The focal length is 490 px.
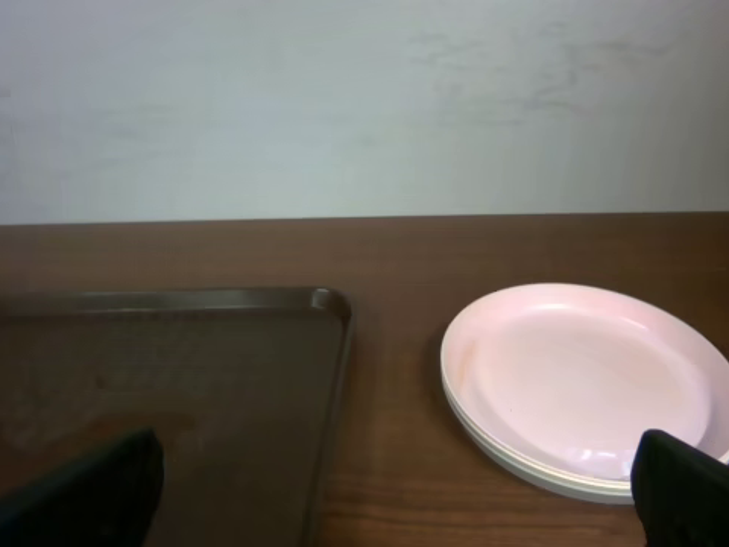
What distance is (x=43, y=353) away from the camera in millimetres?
430

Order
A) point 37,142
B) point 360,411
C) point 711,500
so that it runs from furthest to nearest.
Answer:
point 37,142
point 360,411
point 711,500

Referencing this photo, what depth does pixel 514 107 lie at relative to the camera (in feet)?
1.783

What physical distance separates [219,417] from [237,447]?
3.4cm

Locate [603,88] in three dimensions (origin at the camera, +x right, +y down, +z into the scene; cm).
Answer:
(26.3, -20.2, 52.1)

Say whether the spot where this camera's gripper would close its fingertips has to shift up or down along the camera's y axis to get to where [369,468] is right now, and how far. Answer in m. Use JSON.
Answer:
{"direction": "down", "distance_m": 0.082}

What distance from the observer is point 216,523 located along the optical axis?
27.4 cm

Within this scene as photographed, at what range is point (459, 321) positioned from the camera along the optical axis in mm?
363

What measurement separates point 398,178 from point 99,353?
0.366 meters

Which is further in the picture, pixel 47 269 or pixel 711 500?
pixel 47 269

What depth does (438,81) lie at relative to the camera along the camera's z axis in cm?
54.0

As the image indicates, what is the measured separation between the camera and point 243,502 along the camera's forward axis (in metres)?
0.284

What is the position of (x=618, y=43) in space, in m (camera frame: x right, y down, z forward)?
(0.268, -0.242, 0.497)

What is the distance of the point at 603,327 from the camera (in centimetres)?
37.0

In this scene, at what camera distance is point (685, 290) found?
428 mm

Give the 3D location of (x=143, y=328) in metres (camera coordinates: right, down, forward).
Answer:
(-0.195, 0.049, 0.449)

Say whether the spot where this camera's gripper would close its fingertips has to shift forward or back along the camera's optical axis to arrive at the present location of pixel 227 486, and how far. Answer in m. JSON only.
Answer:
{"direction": "forward", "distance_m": 0.199}

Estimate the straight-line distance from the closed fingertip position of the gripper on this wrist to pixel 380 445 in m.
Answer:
0.228

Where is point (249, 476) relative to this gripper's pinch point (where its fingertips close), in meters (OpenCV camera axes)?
(-0.074, 0.087, 0.204)

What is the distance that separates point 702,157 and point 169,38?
0.616m

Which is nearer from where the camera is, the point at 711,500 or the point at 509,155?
the point at 711,500

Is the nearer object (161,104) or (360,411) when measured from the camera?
(360,411)

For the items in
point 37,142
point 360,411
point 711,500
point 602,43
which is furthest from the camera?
point 37,142

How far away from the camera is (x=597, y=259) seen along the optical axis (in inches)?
19.40

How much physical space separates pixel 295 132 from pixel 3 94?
1.141 ft

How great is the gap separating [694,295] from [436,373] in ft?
0.837

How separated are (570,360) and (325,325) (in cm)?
20.0
